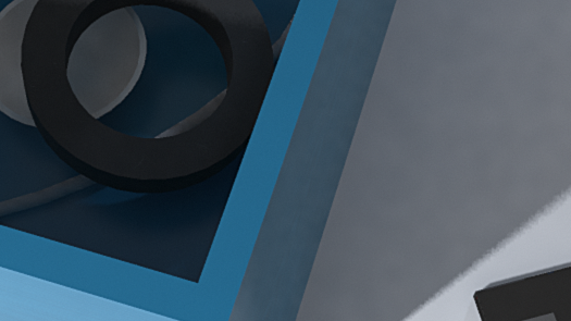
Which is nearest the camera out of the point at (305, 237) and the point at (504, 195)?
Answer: the point at (305, 237)
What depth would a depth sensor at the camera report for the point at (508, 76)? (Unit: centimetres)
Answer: approx. 50 centimeters
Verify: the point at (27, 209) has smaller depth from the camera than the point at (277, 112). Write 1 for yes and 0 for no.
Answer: 0
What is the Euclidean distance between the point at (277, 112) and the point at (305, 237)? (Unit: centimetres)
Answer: approx. 11 centimeters
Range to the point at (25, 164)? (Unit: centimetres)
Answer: approx. 49 centimeters
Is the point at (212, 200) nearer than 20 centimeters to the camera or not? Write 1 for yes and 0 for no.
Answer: 0
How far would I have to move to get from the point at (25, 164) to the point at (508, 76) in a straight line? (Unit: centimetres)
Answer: approx. 24 centimeters
